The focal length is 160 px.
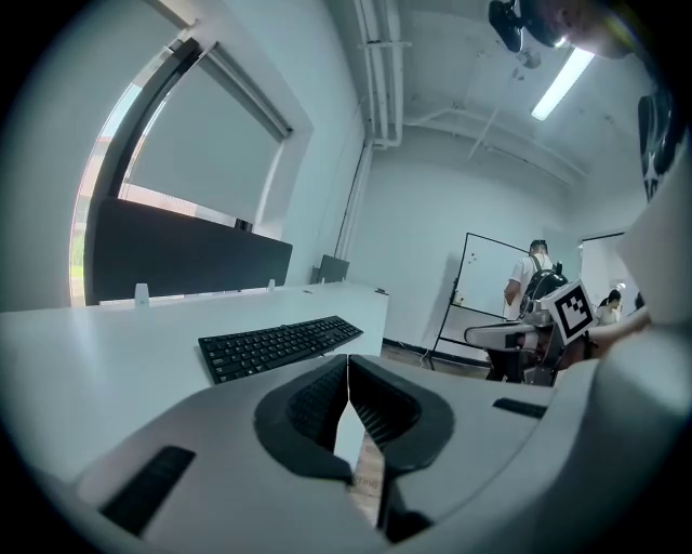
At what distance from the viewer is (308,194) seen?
3.318 feet

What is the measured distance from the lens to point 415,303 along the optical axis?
82.17 inches

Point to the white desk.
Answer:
[98,358]

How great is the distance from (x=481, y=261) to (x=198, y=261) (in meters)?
2.415

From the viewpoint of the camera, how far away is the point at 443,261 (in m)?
1.983

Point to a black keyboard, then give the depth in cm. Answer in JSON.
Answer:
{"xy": [279, 345], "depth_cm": 31.3}

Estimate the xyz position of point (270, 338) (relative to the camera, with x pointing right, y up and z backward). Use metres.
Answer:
(-0.166, -0.137, -0.329)

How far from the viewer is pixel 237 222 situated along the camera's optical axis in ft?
2.779

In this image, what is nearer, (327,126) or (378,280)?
(327,126)

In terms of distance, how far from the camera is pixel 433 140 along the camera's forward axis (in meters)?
1.887

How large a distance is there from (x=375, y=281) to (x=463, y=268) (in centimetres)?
111.0

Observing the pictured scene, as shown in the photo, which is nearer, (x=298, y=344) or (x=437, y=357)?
(x=298, y=344)

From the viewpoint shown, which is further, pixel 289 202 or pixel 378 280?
pixel 378 280

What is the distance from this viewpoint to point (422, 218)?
2.011m

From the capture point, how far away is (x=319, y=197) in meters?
1.165

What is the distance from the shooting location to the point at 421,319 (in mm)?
2078

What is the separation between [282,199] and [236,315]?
704 mm

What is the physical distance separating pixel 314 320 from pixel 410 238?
194.5 centimetres

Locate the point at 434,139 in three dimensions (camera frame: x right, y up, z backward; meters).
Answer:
(1.352, 2.109, -1.882)
